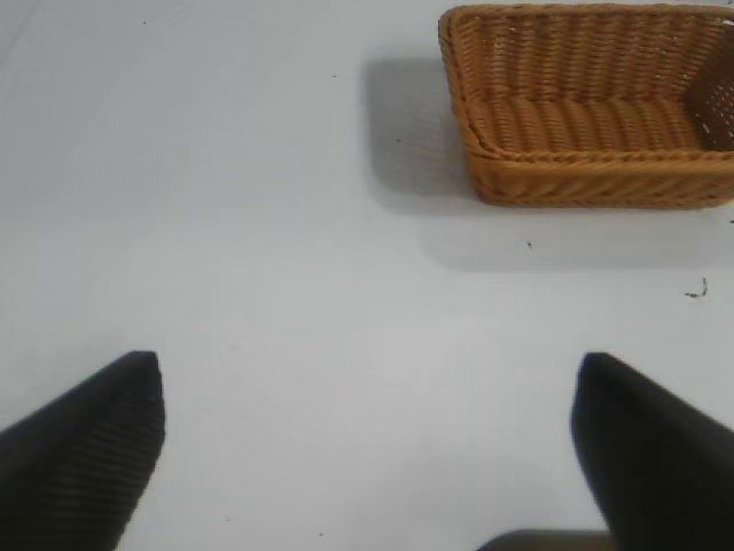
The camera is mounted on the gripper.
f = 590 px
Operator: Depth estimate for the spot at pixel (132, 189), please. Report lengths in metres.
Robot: about 0.424 m
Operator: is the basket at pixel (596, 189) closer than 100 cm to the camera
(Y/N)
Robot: Y
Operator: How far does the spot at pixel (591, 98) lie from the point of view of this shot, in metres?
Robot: about 0.512 m
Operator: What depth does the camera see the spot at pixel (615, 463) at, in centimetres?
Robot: about 10.7 cm
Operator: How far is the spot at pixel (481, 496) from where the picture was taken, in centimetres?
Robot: about 31.8 cm
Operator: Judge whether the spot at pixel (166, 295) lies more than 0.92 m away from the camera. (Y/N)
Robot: N
